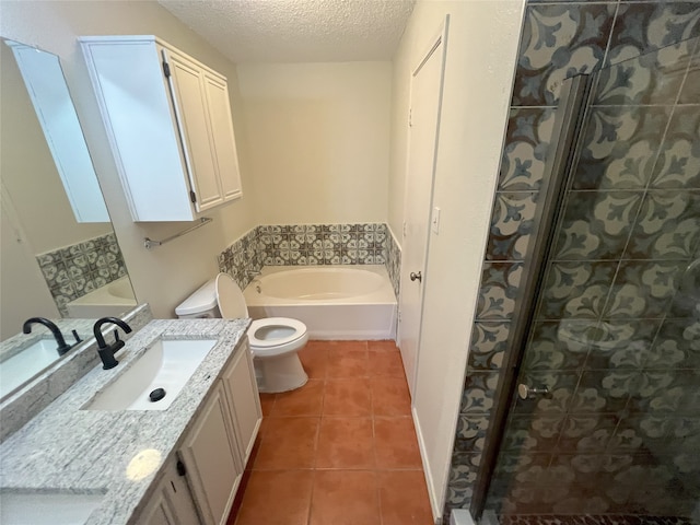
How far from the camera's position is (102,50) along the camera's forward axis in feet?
3.81

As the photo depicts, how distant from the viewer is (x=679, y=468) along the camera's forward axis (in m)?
1.08

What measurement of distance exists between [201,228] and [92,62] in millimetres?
1000

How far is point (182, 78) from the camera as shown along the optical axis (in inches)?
51.7

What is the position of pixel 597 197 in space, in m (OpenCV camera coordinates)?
(0.68, -0.18, 0.78)

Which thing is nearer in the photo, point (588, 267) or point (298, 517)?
point (588, 267)

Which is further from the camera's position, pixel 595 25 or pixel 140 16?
pixel 140 16

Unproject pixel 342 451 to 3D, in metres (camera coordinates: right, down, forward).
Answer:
(-0.04, 1.08, 1.62)

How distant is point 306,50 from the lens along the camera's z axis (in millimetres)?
2338

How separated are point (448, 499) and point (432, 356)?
0.57 metres

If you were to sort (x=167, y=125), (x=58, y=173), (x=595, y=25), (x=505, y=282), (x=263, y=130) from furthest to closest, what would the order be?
(x=263, y=130) → (x=167, y=125) → (x=58, y=173) → (x=505, y=282) → (x=595, y=25)

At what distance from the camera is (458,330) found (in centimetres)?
100

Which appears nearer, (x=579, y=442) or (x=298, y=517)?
(x=579, y=442)

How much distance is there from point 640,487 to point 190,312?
2.26 metres

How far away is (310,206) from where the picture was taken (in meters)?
3.05

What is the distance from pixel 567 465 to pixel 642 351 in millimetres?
555

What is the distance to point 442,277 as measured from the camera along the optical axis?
1.19 metres

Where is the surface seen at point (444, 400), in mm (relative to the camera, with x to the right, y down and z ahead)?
(397, 580, 1190)

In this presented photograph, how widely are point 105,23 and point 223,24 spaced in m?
0.81

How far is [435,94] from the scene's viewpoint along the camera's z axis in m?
1.24

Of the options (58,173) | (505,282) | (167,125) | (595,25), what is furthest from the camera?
(167,125)

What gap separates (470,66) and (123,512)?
149 centimetres

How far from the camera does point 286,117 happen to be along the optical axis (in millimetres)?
2764
